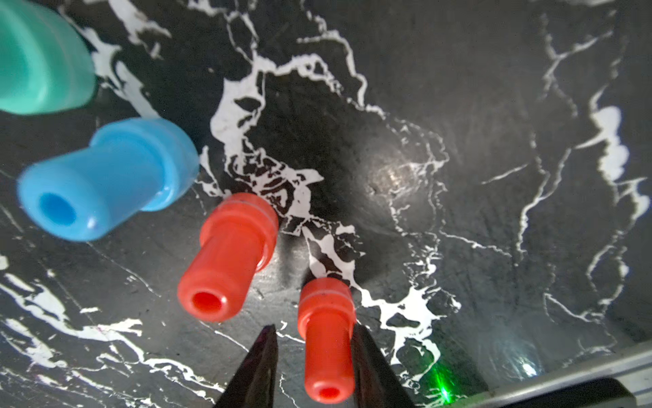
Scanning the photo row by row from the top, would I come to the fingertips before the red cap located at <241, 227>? no
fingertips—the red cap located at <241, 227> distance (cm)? approximately 5.6 centimetres
